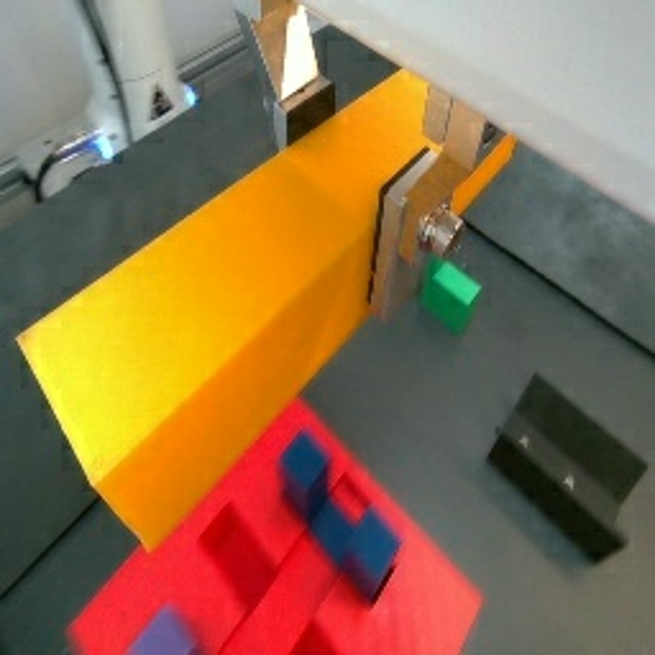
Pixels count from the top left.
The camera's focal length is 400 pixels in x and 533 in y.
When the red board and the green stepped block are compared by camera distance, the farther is the green stepped block.
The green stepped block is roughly 6.4cm across.
